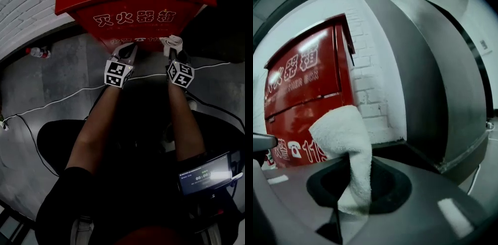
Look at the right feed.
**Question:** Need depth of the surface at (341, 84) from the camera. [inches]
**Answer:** 4.2 in.

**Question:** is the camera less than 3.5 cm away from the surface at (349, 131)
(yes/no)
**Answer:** No.

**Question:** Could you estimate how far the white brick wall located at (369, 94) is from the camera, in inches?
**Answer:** 13.5 in.

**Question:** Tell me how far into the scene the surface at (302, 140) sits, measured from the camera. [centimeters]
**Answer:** 10.7 cm.

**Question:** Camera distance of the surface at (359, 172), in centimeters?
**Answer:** 8.0 cm.

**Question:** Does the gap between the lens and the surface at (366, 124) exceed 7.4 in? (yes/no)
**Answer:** Yes.

